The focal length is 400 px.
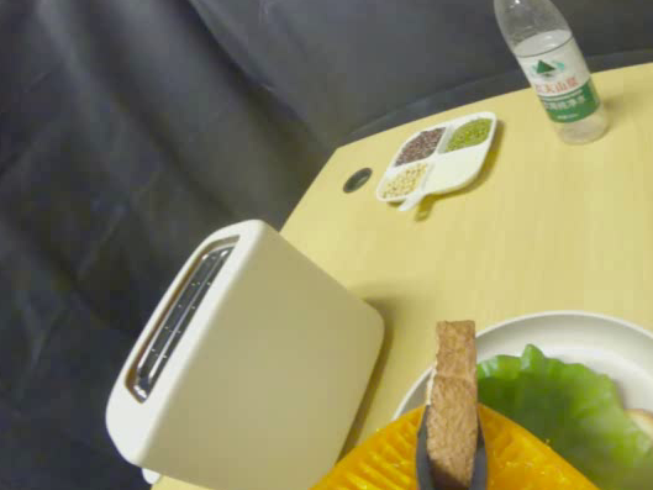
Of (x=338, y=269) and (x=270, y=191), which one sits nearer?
(x=338, y=269)

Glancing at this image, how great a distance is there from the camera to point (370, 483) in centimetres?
8.7

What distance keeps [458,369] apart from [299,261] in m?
0.19

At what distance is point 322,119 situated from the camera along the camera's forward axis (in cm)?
85.1

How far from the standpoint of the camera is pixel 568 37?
277mm

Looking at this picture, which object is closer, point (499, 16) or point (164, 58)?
point (499, 16)

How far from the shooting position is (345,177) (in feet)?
2.26

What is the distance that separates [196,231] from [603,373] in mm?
791

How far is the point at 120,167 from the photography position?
0.75m

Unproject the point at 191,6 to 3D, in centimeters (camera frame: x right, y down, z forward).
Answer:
(-36.6, -60.1, 73.5)

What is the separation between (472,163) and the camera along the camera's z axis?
0.43m

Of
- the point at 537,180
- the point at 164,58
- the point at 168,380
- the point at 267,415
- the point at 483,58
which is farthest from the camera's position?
the point at 164,58

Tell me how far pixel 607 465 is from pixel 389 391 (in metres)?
0.19

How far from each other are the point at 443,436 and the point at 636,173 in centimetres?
33.1

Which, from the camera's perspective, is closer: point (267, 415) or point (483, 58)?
point (267, 415)

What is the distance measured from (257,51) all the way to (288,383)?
0.78m

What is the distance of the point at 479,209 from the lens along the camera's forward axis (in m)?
0.39

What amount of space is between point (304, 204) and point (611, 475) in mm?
647

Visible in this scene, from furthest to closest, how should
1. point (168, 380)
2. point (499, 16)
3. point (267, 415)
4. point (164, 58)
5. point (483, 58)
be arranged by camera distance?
1. point (164, 58)
2. point (483, 58)
3. point (499, 16)
4. point (267, 415)
5. point (168, 380)

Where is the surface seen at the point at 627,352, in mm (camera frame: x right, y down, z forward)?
(171, 74, 180)

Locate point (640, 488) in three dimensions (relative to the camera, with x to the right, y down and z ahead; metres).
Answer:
(0.134, 0.137, 0.114)

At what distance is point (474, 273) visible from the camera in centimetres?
33.4

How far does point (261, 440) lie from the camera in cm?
24.8
